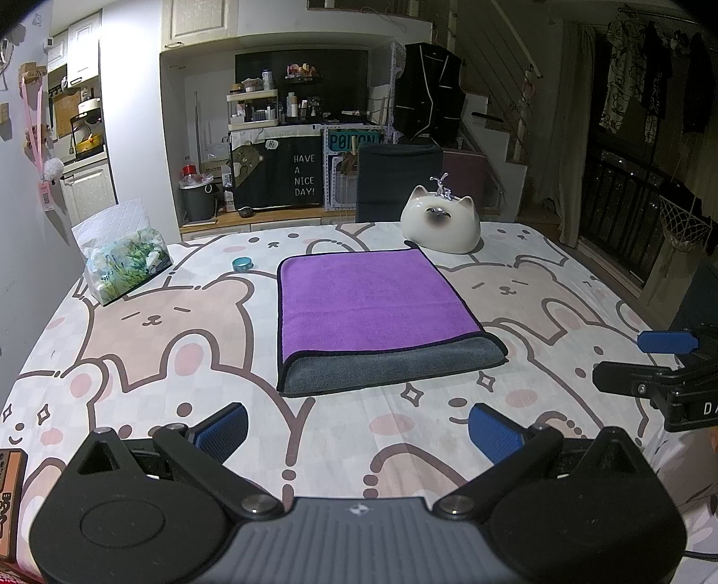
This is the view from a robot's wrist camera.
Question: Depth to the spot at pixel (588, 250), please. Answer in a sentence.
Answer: Seen from the camera, the spot at pixel (588, 250) lies at a depth of 2.53 metres.

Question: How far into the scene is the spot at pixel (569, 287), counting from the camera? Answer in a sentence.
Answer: The depth of the spot at pixel (569, 287) is 0.61 metres.

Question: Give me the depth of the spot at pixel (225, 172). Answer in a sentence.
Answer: Looking through the camera, the spot at pixel (225, 172) is about 2.08 metres away.

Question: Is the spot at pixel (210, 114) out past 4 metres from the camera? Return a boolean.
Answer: False

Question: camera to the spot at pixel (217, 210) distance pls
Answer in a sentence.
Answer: Relative to the camera, the spot at pixel (217, 210) sits at a depth of 2.20 metres.

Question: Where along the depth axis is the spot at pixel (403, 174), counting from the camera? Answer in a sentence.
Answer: Looking through the camera, the spot at pixel (403, 174) is about 1.31 metres away.

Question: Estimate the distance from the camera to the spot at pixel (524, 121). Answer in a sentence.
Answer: The spot at pixel (524, 121) has a depth from the camera of 1.98 metres.

